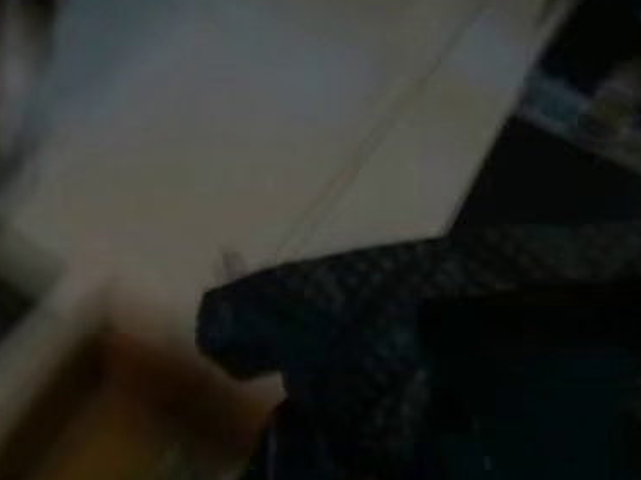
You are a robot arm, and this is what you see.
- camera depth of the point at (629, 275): 9 cm
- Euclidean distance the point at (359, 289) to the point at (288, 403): 2 cm
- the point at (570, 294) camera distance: 10 cm
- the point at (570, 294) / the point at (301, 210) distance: 97 cm
